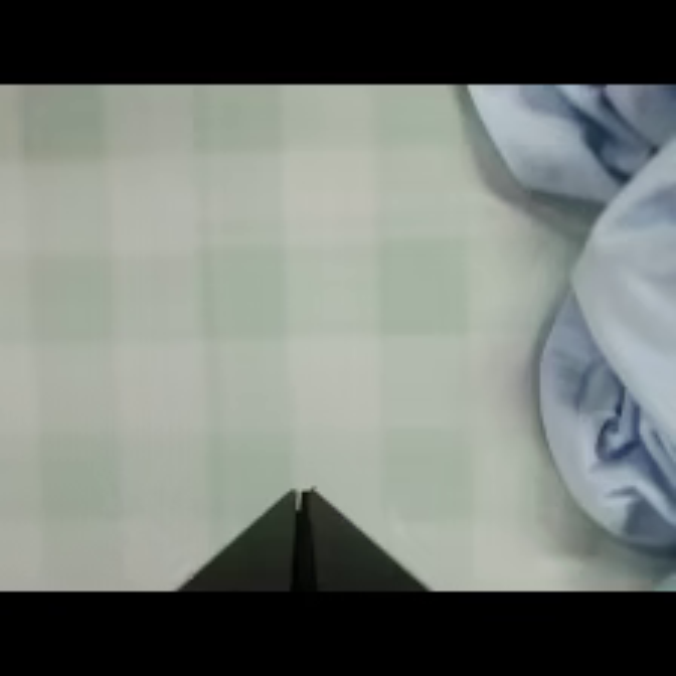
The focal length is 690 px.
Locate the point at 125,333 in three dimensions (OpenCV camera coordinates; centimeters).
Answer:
(-7.7, -1.9, 31.6)

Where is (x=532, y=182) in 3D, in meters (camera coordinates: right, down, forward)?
(0.101, -0.081, 0.292)

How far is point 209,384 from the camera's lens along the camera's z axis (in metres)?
0.31

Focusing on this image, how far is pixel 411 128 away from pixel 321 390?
0.12 m

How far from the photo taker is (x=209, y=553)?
31.8cm

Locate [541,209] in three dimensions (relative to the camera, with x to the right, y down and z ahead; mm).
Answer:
(106, -71, 296)

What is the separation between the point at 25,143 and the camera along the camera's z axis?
12.32 inches

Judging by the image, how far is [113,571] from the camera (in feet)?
1.06

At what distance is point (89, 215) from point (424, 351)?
0.533 feet

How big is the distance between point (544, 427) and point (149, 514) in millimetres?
180

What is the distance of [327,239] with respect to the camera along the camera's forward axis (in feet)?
1.00

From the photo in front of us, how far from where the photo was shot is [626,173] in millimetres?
281

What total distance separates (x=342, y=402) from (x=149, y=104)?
157 millimetres

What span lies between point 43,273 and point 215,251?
0.08 metres

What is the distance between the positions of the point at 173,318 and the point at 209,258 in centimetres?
3.2

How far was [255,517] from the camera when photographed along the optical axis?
0.32 meters

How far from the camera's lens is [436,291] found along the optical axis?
30.0 centimetres

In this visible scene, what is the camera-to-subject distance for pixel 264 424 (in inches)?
12.28
